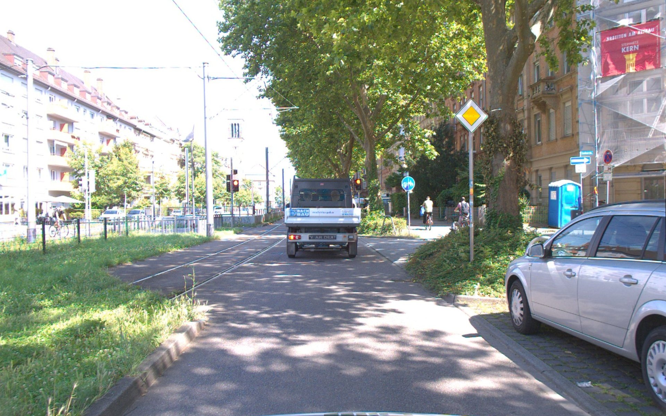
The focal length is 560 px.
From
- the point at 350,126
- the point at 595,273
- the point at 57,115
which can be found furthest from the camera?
the point at 57,115

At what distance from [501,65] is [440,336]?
6.72 meters

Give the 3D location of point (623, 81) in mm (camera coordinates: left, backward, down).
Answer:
(-13831, -27158, -5680)

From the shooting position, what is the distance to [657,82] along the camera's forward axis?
2506cm

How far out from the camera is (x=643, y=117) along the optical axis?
2552 centimetres

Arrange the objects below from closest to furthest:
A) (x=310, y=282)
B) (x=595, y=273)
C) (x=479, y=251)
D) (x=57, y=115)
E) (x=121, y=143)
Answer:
1. (x=595, y=273)
2. (x=479, y=251)
3. (x=310, y=282)
4. (x=57, y=115)
5. (x=121, y=143)

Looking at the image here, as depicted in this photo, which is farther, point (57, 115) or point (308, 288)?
point (57, 115)

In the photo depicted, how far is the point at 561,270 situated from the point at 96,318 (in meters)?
5.57

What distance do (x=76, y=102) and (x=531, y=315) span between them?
77.5 m

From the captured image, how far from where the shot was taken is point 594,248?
17.2ft

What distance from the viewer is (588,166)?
2758 cm

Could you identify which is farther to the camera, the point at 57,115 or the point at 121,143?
the point at 121,143

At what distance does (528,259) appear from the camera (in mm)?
6533

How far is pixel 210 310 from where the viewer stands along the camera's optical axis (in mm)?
7864

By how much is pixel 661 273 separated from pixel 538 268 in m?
2.10

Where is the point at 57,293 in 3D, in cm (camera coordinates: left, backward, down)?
(462, -921, 139)

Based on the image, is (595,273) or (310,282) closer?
(595,273)

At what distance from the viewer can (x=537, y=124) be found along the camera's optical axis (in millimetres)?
39163

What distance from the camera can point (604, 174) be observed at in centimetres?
2439

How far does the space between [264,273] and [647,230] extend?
30.3ft

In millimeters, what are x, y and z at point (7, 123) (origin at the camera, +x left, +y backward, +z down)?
(34007, -57524, -7971)

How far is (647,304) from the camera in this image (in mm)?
4294

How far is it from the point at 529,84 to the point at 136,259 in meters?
32.3
